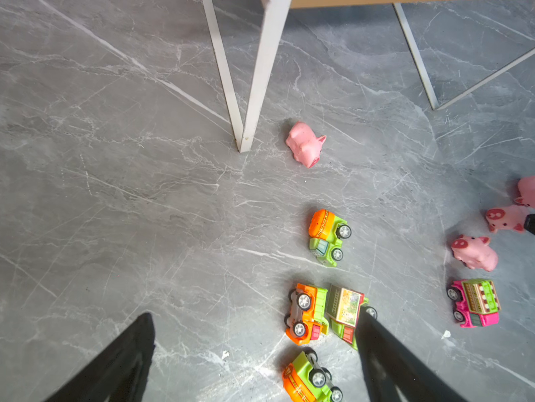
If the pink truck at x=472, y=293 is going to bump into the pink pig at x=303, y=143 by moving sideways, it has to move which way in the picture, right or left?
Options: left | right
left
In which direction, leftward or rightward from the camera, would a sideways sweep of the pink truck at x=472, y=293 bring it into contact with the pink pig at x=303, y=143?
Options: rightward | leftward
leftward
